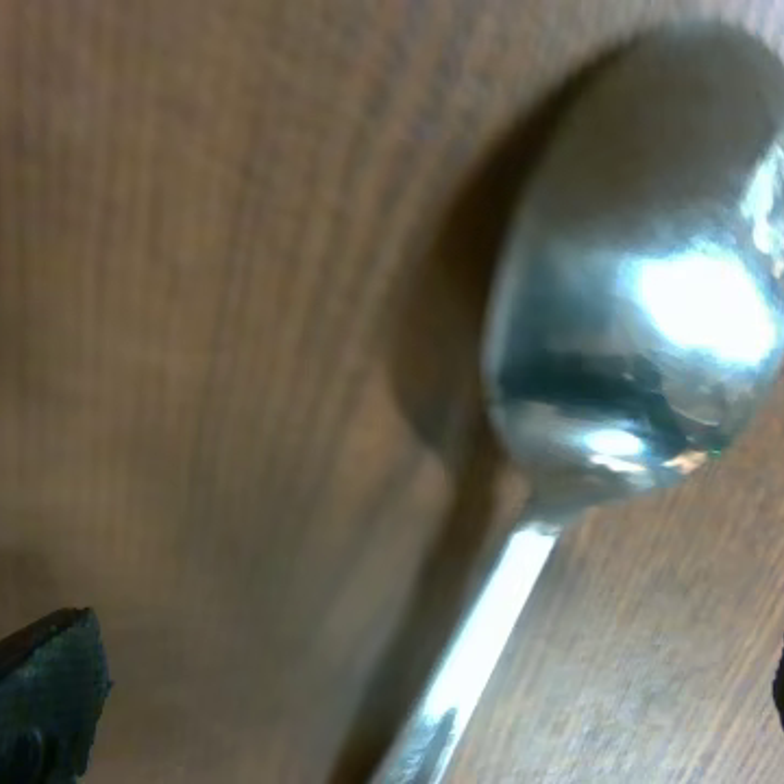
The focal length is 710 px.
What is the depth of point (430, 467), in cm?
11.6
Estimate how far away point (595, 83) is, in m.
0.091
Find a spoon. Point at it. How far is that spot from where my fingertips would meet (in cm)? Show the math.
Where the fingertips would meet: pixel (434, 648), depth ≈ 9.5 cm
Spoon: pixel (656, 264), depth ≈ 8.8 cm
Ahead = object depth - fingertip depth = 8.8 - 9.5 = -0.7 cm
Right of the fingertips ≈ 2.8 cm
Down from the fingertips ≈ -5.0 cm
Distance = sqrt(ahead^2 + right^2 + down^2) = sqrt((-0.7)^2 + 2.8^2 + (-5.0)^2) = 5.8 cm
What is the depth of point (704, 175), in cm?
8.8
